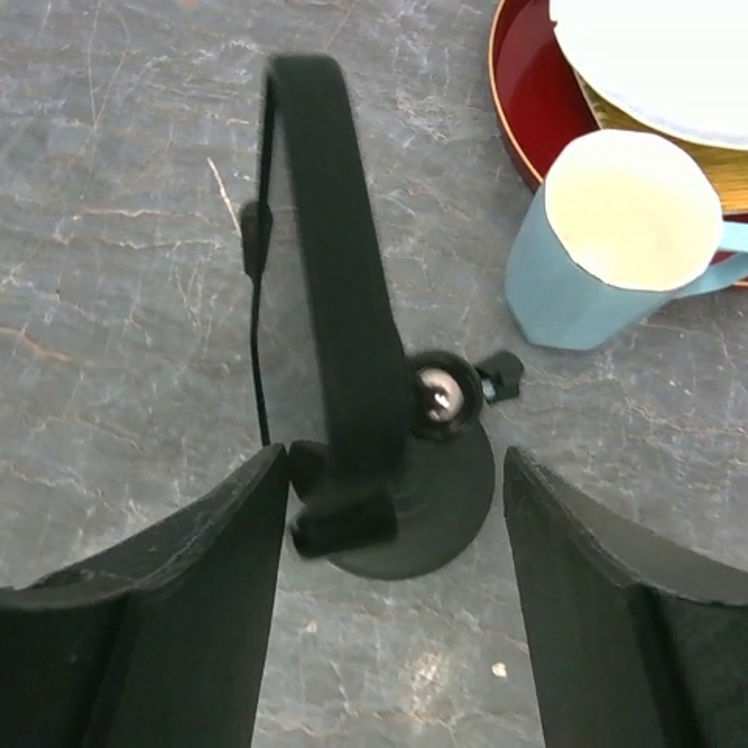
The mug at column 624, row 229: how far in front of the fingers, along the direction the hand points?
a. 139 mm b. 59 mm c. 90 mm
a.
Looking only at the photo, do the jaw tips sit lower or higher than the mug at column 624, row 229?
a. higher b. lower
b.
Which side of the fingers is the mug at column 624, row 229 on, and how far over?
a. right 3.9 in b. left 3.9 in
a.
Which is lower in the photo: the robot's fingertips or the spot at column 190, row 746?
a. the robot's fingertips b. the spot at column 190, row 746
b.
